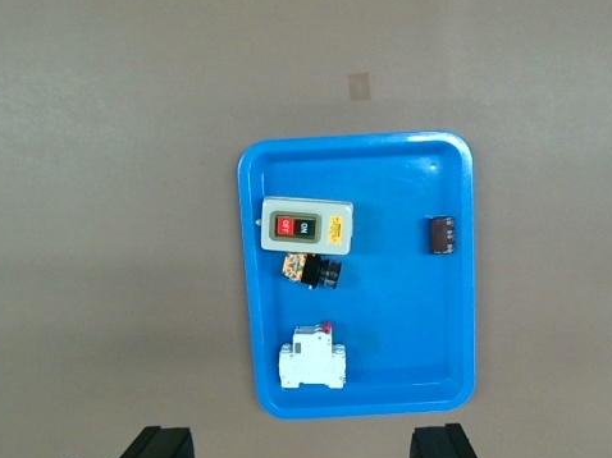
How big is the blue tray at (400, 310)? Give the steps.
True size ≈ 33.0 cm
Edges: (352, 136), (368, 414)
Size in pixels = sqrt((368 - 352)^2 + (414 - 136)^2) = 278 px
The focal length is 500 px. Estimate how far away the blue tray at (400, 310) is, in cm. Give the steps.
Distance = focal length * true size / size in pixels = 500 * 33.0 / 278 = 59.4 cm
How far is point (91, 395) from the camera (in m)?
0.63
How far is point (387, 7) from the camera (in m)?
0.55
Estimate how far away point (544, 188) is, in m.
0.59
